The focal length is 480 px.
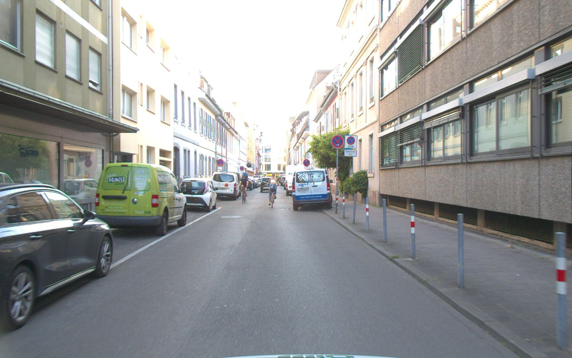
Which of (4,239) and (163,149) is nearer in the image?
(4,239)

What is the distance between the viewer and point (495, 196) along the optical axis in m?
10.8

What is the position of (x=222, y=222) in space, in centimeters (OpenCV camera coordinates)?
(-227, 147, 1601)

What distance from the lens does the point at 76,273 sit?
636cm

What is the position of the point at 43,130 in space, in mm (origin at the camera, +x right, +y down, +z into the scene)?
(-7001, -1239, 13620)

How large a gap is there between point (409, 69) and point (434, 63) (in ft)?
8.58

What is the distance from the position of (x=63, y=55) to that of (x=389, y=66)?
12.8 m

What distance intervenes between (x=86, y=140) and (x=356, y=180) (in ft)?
46.6

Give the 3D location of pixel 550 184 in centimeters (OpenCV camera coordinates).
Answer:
(464, 14, 859)

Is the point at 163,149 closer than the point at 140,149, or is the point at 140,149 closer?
the point at 140,149

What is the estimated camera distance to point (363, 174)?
25.9m

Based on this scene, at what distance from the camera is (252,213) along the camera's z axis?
2008 centimetres

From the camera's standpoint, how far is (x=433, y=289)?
21.5ft

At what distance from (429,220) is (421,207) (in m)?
2.38

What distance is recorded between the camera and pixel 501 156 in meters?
10.4

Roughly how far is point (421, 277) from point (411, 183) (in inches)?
412

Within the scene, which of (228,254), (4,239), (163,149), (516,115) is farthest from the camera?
(516,115)

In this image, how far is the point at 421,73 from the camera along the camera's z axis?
16.2 m

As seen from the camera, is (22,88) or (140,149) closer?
(22,88)

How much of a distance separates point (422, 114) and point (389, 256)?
7.75m

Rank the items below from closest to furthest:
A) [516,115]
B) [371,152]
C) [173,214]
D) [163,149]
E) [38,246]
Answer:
[38,246], [173,214], [371,152], [163,149], [516,115]

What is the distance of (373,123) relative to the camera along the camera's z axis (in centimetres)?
2435

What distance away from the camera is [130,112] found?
70.7 feet
